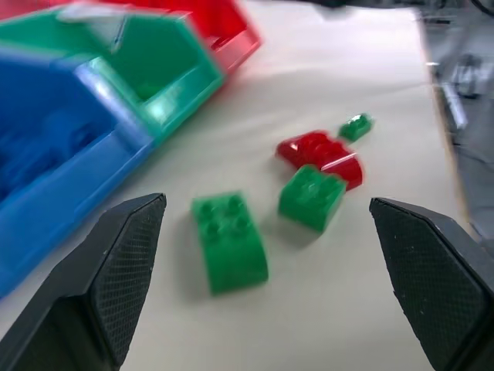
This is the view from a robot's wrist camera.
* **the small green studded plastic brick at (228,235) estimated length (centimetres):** 5.5
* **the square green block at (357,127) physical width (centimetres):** 1.7
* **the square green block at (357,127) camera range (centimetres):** 26.2
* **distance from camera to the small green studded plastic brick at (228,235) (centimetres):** 16.1
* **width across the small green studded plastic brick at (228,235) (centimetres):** 3.0
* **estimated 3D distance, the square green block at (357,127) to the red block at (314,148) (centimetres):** 6.2
